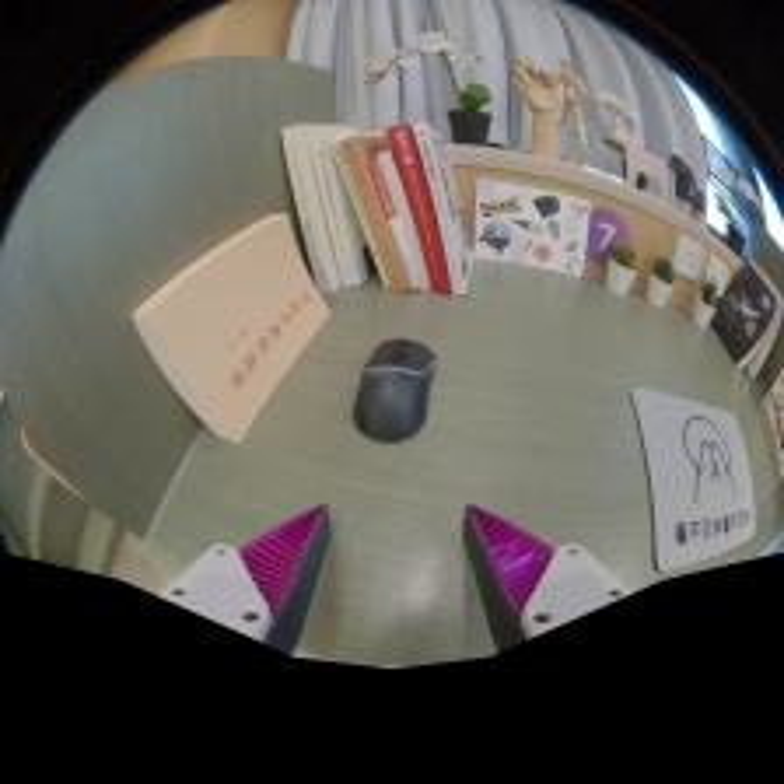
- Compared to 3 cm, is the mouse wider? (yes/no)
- yes
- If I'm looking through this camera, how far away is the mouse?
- around 24.0 cm
